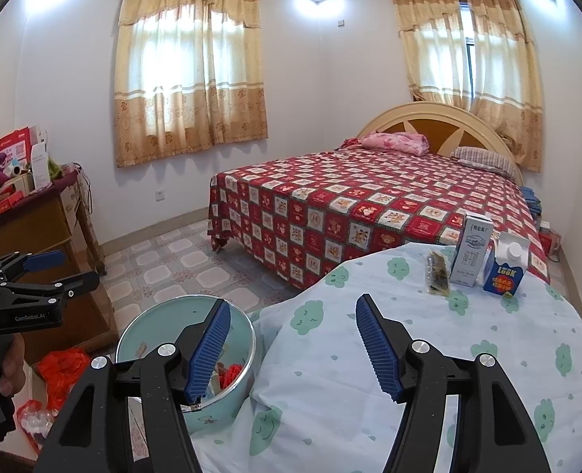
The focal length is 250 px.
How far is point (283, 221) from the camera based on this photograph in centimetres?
104.4

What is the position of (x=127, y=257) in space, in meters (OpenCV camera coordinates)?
(-1.330, 0.171, 1.684)

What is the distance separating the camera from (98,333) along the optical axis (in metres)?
0.810

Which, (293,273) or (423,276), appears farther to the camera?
(293,273)

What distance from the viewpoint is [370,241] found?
29.04 inches

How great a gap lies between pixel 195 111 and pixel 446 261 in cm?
215.8

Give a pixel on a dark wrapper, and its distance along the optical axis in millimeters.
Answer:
[437, 272], 387 millimeters

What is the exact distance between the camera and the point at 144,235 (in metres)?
1.946

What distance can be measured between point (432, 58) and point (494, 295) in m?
2.618

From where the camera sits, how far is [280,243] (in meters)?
1.117

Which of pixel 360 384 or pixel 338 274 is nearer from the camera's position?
pixel 360 384

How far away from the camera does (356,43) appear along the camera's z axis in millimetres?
2226

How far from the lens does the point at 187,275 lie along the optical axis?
148.0 centimetres

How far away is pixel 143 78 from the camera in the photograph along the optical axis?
1419 millimetres

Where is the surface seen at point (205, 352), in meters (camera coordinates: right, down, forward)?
(-0.032, 0.044, 0.082)

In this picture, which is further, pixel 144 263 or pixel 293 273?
pixel 144 263

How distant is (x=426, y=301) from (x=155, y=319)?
0.458m

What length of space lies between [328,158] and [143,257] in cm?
160.7
